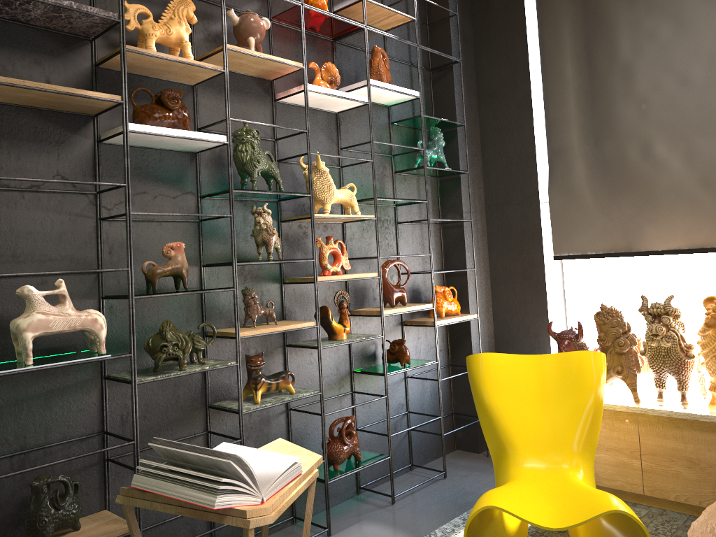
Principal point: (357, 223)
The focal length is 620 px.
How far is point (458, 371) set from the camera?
4383mm

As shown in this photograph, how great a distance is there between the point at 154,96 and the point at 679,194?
9.76ft

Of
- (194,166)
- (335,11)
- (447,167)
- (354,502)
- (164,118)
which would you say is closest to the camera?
(164,118)

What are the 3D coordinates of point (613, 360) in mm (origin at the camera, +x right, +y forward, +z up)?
(1358, 3286, -727)

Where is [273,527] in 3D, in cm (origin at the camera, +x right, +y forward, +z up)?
(-43, 318, -156)

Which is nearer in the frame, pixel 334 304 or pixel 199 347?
pixel 199 347

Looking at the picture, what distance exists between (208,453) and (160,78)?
1.73 m

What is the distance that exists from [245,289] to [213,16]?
1.41 metres

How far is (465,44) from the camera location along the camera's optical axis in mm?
4578

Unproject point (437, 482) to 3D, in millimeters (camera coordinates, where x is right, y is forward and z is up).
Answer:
(485, 3776, -1578)

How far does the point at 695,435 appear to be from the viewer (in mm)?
3054

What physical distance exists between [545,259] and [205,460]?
2874 mm

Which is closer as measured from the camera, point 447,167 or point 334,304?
point 334,304

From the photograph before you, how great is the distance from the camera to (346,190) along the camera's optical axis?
3.50 m

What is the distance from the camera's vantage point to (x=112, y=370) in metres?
2.64

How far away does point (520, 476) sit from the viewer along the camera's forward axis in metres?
2.70

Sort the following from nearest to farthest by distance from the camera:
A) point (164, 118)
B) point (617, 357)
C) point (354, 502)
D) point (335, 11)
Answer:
point (164, 118) → point (617, 357) → point (354, 502) → point (335, 11)

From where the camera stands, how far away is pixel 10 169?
2.42 m

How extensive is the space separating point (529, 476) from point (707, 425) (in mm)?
1016

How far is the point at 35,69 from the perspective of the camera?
2.52 metres

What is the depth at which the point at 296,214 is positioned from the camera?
11.4 ft

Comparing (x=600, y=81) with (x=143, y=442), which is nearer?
(x=143, y=442)

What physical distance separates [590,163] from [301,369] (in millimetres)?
2292
